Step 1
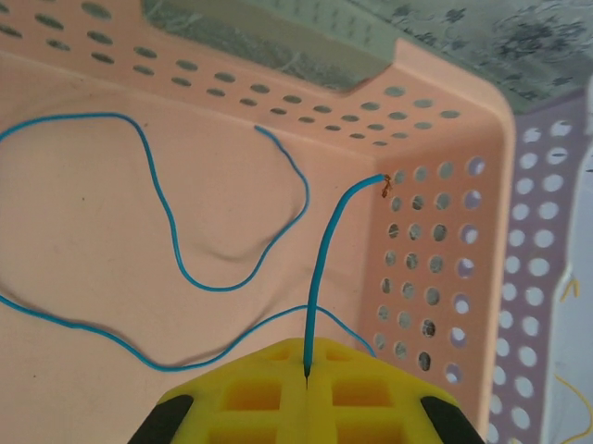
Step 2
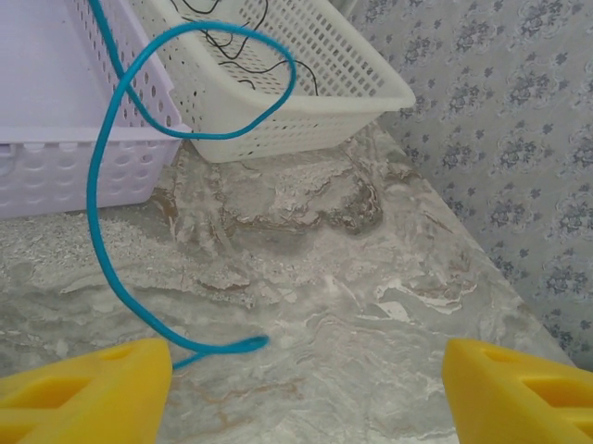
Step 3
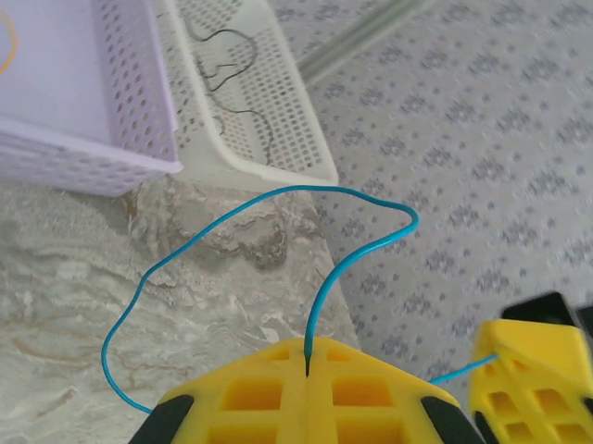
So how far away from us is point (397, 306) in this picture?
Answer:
65.9 cm
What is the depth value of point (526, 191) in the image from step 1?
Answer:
19.2 cm
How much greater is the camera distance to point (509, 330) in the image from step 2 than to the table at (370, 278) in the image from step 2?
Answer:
6.1 cm
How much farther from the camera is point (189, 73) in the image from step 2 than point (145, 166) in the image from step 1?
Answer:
8.7 cm
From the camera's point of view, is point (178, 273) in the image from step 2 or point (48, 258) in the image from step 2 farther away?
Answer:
point (178, 273) in the image from step 2
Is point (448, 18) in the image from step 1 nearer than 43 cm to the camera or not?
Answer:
yep
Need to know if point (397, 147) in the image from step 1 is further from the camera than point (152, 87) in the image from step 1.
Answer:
yep
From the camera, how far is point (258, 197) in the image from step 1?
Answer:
18.4 cm
